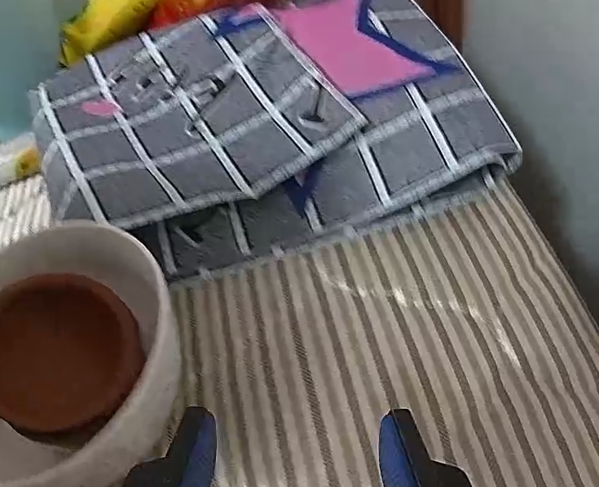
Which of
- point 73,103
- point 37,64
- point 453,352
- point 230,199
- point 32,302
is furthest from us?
point 37,64

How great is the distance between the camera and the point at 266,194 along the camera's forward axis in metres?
0.272

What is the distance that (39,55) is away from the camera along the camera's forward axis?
0.350m

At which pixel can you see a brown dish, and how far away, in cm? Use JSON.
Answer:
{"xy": [52, 347], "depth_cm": 18.5}

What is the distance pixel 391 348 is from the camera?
0.219 meters

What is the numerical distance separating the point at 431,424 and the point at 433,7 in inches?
18.50

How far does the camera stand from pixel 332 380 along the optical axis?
21.2cm

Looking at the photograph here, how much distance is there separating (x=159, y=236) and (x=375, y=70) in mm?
155

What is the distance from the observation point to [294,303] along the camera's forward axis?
0.791ft

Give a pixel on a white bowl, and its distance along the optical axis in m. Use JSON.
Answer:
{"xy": [158, 334], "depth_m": 0.165}

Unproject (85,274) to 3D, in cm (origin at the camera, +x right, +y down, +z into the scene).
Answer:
(-9.8, 1.3, 21.5)

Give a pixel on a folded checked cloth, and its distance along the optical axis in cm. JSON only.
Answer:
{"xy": [272, 122], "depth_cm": 28.1}

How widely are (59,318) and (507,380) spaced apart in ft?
0.640

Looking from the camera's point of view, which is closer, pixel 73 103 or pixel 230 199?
pixel 230 199

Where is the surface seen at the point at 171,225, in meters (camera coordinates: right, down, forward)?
(-0.068, -0.010, 0.261)

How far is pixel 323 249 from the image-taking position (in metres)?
0.261

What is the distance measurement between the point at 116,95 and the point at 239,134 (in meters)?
0.089

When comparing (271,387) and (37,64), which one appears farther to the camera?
(37,64)

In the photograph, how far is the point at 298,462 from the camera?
18.8 cm

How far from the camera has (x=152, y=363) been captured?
0.520 feet
